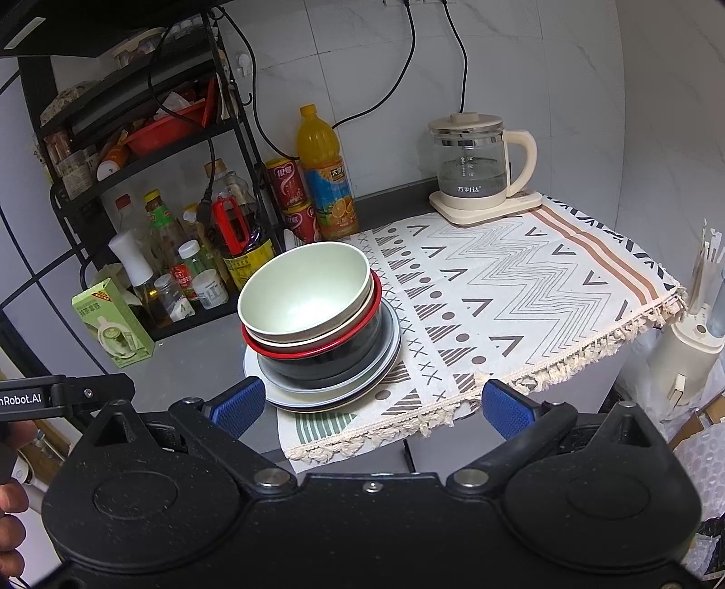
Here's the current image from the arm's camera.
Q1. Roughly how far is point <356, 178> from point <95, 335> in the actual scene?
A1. Approximately 624 mm.

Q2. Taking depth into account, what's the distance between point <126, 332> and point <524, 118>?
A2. Approximately 993 mm.

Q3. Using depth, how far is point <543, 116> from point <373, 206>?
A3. Approximately 524 mm.

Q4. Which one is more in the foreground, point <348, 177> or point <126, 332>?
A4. Point <126, 332>.

